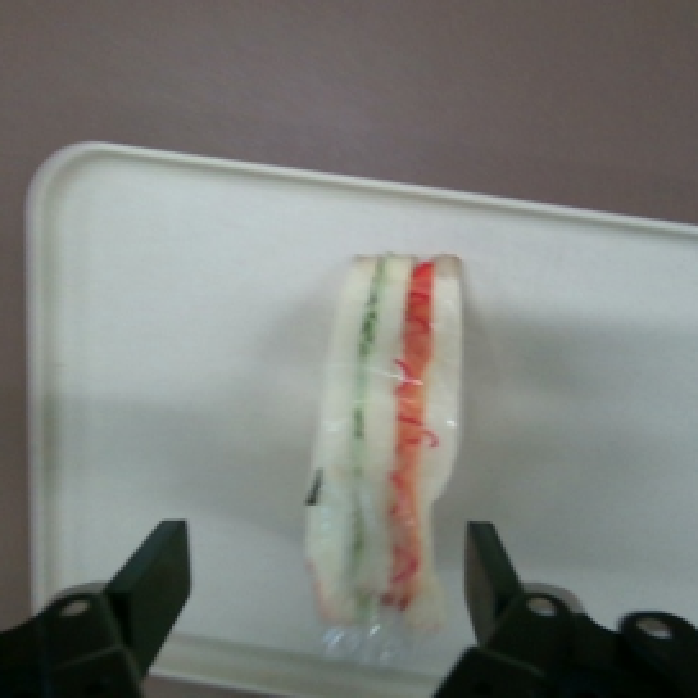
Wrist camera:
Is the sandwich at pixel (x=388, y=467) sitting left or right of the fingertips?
right
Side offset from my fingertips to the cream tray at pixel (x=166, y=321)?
0.084 m to the left
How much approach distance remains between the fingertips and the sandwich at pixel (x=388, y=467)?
0.035 m
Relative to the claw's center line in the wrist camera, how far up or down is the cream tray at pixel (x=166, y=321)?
0.052 m up
